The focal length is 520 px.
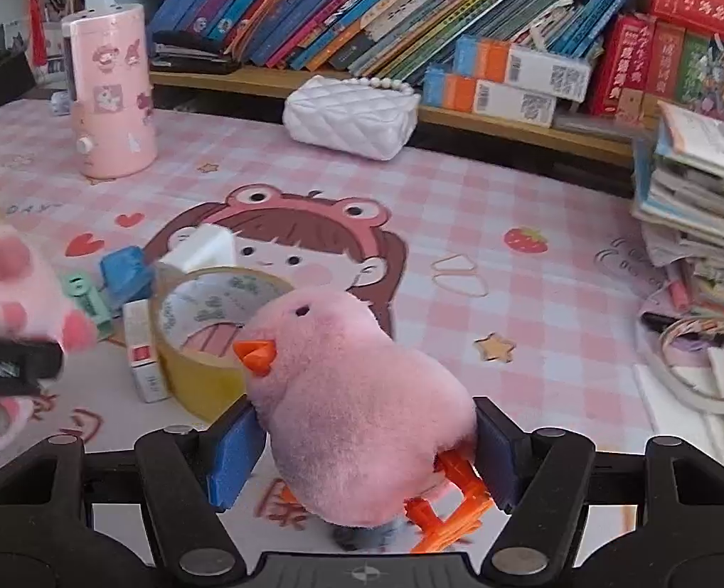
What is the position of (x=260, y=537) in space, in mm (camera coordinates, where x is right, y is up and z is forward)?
(-46, -111, 222)

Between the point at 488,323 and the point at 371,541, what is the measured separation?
178 millimetres

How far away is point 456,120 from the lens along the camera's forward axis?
1.818ft

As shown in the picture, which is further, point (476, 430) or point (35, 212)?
point (35, 212)

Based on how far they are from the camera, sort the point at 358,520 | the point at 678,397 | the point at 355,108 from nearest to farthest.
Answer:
the point at 358,520 < the point at 678,397 < the point at 355,108

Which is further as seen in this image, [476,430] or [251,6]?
[251,6]

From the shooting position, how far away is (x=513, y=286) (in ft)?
1.252

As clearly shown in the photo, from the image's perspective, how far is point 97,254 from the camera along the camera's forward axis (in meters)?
0.381

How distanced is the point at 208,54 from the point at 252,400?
63.5cm

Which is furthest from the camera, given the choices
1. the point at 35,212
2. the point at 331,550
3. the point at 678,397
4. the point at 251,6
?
the point at 251,6

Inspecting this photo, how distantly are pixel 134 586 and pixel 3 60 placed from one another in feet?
3.093

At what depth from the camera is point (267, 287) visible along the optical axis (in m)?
0.305

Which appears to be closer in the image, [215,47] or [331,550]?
[331,550]

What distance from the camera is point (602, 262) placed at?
418mm

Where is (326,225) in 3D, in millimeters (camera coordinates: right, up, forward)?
(-29, 56, 429)

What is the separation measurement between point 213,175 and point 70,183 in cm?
15.1

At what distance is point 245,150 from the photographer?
537 millimetres

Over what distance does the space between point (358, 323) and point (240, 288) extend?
19.6 cm

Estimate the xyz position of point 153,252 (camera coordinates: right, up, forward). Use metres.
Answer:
(-0.160, 0.031, 0.386)

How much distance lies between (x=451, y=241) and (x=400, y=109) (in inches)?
6.47

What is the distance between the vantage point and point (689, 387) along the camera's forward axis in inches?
11.43

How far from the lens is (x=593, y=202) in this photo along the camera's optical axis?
19.77 inches

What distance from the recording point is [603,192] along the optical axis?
52.4 centimetres
